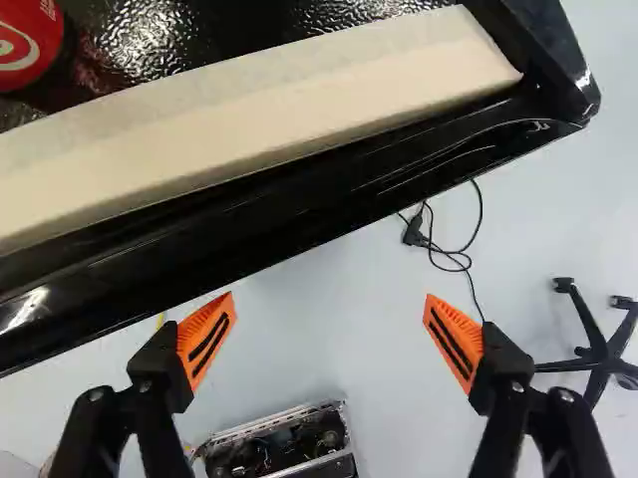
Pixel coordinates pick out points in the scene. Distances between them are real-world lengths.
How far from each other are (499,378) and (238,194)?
15.8 centimetres

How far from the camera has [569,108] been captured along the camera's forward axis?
0.429ft

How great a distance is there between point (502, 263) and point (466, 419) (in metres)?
0.682

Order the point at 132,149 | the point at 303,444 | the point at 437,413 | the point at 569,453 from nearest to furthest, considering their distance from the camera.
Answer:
1. the point at 569,453
2. the point at 132,149
3. the point at 303,444
4. the point at 437,413

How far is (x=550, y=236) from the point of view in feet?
3.397

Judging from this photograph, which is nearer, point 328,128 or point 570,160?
point 328,128

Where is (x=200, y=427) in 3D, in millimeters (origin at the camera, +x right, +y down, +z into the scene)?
(-476, 676, 879)

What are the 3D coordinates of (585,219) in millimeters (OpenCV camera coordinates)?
(1173, -127, 1056)

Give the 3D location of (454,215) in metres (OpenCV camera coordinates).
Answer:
(0.522, -0.132, 0.987)

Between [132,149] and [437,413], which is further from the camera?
[437,413]

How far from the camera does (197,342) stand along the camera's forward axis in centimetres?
13.2

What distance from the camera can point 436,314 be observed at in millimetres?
161

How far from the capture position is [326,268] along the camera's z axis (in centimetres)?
92.7

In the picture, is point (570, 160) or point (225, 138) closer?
point (225, 138)

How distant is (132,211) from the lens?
12.6 centimetres

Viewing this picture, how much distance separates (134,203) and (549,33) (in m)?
0.241

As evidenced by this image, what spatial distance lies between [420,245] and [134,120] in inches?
38.31

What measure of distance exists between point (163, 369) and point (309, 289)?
817mm

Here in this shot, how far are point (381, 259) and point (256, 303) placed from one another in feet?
1.675

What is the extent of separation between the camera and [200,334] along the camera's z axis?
0.443 feet

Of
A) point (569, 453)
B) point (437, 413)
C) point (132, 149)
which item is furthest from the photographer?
point (437, 413)

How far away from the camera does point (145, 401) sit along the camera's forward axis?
0.098 m

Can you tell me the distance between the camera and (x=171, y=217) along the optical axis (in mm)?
127
